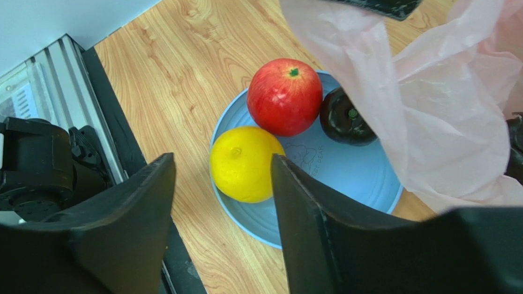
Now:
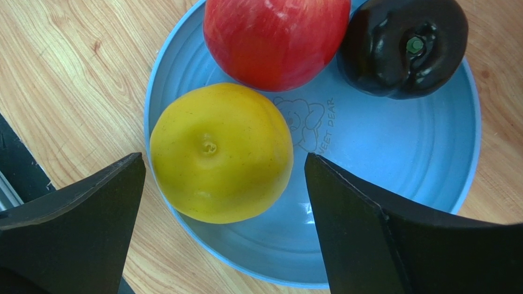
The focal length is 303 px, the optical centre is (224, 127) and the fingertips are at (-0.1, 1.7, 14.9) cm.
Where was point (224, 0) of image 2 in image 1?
[254, 87]
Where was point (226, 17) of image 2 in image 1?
[254, 94]
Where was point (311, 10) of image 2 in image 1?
[292, 92]
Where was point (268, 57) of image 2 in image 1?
[274, 114]
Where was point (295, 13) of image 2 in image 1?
[285, 93]
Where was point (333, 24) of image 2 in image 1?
[305, 99]
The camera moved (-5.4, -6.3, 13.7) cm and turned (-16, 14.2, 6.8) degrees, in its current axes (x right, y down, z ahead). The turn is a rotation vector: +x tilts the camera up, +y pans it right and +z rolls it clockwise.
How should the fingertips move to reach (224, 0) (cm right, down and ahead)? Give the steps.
Match in image 1: (254, 87)
Lens distortion: small
With the camera's turn undone = (254, 87) rotated by (16, -14.2, -6.8) degrees = (167, -5)
Parallax in x = 167 − 224 = -57 px
Pixels from centre = 167 − 224 = -57 px
Depth = (focal length × move right − pixels from centre × move ahead) / parallax = (303 × (-5.4) − (-57) × 13.7) / (-57) = (-1636.2 − (-780.9)) / (-57) = -855.3 / (-57) = 15.0 cm
Right of the camera = (x − centre x) × depth / focal length = (224 − 224) × 15.0 / 303 = 0.0 cm
Down from the camera = (y − centre y) × depth / focal length = (0 − 127) × 15.0 / 303 = -6.3 cm
Offset = (right, down, depth) − fingertips = (0.0, -6.3, 15.0) − (-0.1, 1.7, 14.9) = (0.1, -8.0, 0.1) cm
Would closing now pinch that exact spot? no
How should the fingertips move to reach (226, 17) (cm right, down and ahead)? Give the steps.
Match in image 1: (254, 94)
Lens distortion: small
With the camera's turn undone = (254, 94) rotated by (16, -14.2, -6.8) degrees = (168, 3)
Parallax in x = 168 − 226 = -58 px
Pixels from centre = 168 − 224 = -56 px
Depth = (focal length × move right − pixels from centre × move ahead) / parallax = (303 × (-5.4) − (-56) × 13.7) / (-58) = (-1636.2 − (-767.2)) / (-58) = -869 / (-58) = 15.0 cm
Right of the camera = (x − centre x) × depth / focal length = (226 − 224) × 15.0 / 303 = 0.1 cm
Down from the camera = (y − centre y) × depth / focal length = (17 − 127) × 15.0 / 303 = -5.4 cm
Offset = (right, down, depth) − fingertips = (0.1, -5.4, 15.0) − (-0.1, 1.7, 14.9) = (0.2, -7.1, 0.1) cm
Would closing now pinch that exact spot? no
